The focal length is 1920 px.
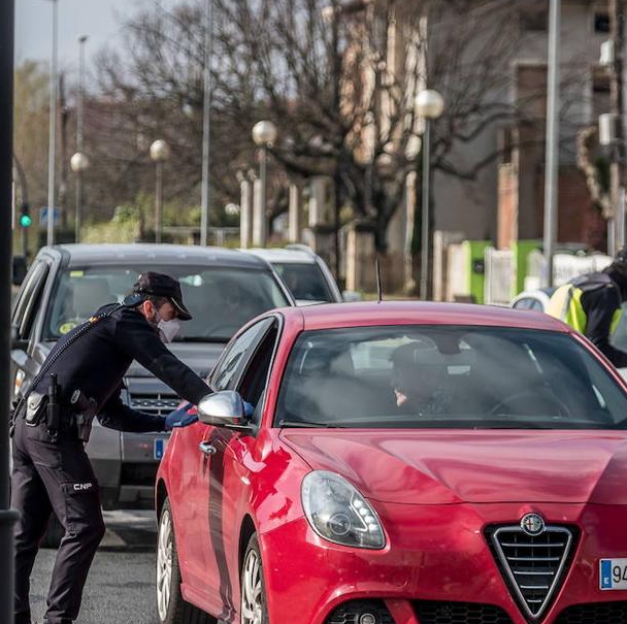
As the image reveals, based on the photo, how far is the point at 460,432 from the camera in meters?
7.31

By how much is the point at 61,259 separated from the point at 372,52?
4372 centimetres

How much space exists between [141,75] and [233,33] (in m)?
3.71

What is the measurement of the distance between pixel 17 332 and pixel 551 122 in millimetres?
26330

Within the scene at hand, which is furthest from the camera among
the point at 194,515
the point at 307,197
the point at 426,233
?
the point at 307,197

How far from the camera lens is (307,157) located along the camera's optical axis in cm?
5676

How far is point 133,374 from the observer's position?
11.0 metres

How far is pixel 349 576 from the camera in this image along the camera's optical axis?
21.2 feet

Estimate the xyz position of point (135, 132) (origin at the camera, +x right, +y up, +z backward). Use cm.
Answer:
(-537, 542, -5806)

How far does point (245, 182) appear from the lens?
236ft

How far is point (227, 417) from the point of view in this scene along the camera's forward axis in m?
7.35

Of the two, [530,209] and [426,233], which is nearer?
[426,233]

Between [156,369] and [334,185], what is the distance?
48.0 meters

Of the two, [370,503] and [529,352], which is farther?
[529,352]

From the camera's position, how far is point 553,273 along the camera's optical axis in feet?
127

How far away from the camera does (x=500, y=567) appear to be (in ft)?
21.2

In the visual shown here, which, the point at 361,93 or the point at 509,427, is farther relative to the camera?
the point at 361,93

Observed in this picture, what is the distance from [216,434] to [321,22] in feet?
159

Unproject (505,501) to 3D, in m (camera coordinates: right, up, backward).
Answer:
(0.66, -0.65, -6.56)

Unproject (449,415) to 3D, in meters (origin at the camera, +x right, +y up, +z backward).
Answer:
(0.53, -0.40, -7.55)

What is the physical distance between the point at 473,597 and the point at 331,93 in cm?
4949

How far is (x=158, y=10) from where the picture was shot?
5878cm

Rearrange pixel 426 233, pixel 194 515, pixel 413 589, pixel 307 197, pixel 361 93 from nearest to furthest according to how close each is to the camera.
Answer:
pixel 413 589
pixel 194 515
pixel 426 233
pixel 361 93
pixel 307 197
